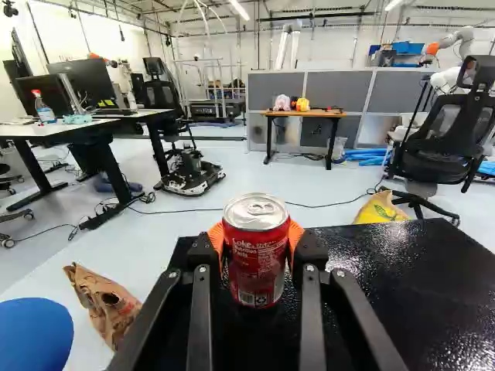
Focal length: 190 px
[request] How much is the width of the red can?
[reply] 2 inches
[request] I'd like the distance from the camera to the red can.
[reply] 6 inches
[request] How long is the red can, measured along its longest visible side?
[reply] 4 inches
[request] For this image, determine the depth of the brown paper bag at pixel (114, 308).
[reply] 27 inches
